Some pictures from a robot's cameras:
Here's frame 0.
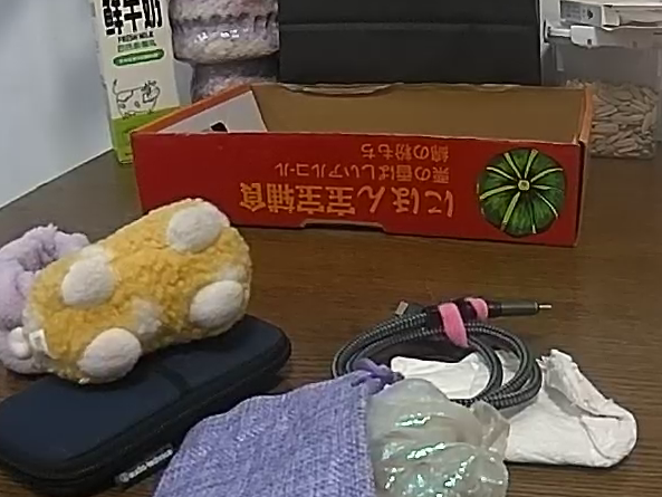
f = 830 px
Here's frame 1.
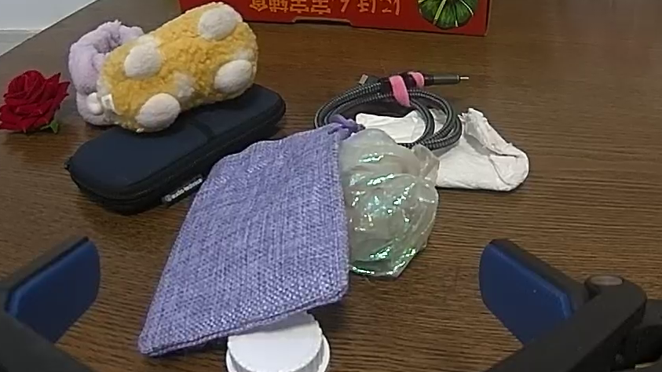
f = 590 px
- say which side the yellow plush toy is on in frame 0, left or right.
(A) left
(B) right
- (A) left
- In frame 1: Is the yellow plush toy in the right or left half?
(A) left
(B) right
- (A) left
